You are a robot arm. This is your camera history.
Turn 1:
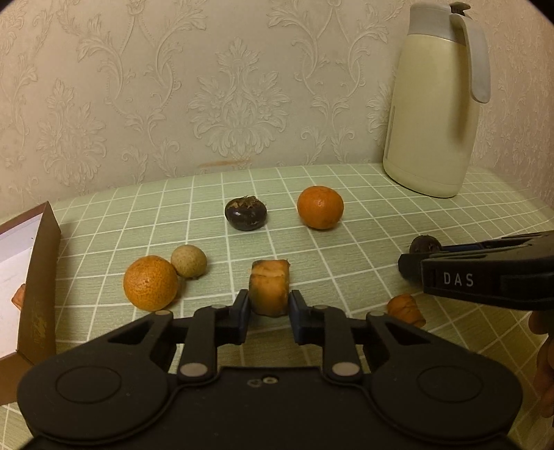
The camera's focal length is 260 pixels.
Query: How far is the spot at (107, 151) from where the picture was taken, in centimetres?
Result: 30.8
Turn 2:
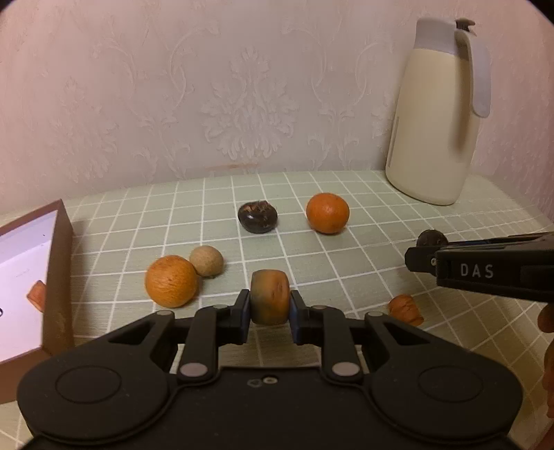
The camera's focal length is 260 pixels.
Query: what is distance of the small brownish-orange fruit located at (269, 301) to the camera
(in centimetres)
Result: 13.5
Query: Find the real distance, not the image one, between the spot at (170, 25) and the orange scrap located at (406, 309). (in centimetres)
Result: 41.0
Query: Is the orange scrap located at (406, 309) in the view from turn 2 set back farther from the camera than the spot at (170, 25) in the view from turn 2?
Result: no
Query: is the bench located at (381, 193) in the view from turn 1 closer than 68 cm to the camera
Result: yes
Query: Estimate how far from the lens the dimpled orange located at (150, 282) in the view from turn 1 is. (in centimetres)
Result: 15.1
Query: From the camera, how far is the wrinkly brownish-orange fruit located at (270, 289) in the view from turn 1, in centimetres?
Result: 14.0
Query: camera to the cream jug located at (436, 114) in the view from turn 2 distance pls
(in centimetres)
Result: 25.2
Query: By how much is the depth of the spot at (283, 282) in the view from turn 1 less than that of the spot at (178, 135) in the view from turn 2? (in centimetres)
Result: 19.1
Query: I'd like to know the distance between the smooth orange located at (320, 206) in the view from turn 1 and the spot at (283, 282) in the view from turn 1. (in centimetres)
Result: 10.2
